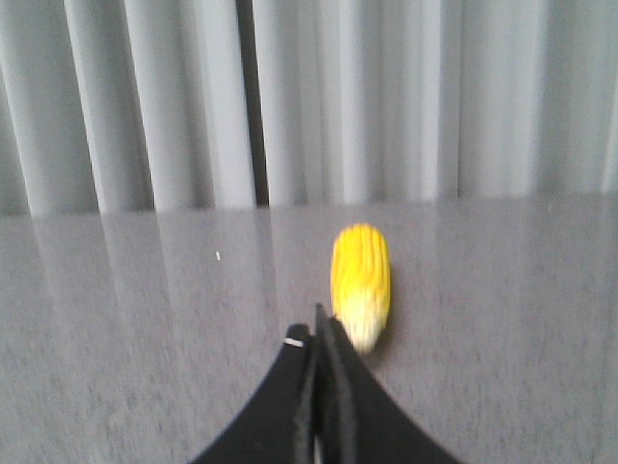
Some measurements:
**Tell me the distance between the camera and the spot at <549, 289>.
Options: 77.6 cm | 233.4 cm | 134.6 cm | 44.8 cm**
44.8 cm

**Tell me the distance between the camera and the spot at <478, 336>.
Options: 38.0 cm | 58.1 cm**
38.0 cm

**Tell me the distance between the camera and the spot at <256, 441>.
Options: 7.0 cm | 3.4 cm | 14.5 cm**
7.0 cm

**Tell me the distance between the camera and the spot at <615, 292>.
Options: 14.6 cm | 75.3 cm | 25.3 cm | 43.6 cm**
43.6 cm

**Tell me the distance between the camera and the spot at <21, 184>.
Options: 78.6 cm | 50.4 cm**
78.6 cm

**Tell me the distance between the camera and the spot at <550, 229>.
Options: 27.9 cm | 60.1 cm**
60.1 cm

